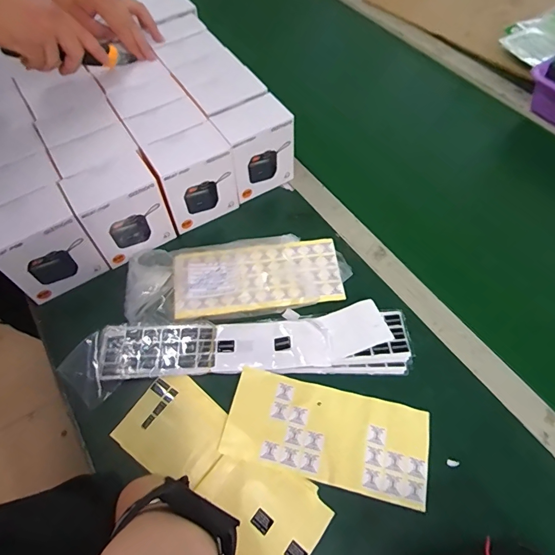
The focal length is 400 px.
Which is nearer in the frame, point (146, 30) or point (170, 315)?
point (170, 315)

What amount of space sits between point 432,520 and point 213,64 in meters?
0.658

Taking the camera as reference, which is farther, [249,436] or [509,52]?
[509,52]

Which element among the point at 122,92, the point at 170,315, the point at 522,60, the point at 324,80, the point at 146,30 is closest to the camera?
the point at 170,315

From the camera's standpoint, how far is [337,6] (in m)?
0.987

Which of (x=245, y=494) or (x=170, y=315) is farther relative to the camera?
(x=170, y=315)

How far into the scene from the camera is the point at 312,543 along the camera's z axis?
36.4 cm

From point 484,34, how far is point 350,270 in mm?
677

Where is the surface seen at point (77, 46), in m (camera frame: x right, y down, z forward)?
(-0.268, -0.309, 0.530)

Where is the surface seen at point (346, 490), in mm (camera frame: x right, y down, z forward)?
(68, 210, 389)

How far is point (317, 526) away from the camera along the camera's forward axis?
37.3 cm

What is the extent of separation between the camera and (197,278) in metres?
0.507

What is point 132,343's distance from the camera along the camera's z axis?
470mm

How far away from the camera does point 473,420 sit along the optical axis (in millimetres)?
424

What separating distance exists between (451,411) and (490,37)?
0.798 meters

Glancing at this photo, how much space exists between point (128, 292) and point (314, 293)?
241 millimetres

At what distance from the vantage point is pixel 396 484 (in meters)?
0.391

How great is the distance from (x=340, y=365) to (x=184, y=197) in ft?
0.952

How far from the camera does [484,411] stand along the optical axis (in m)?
0.429

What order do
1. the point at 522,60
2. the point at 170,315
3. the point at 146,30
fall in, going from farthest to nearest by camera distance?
the point at 522,60, the point at 146,30, the point at 170,315

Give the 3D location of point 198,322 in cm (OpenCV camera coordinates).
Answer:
(-9.6, 5.5, 48.3)

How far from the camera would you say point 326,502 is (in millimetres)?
386

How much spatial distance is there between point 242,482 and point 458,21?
3.227 ft
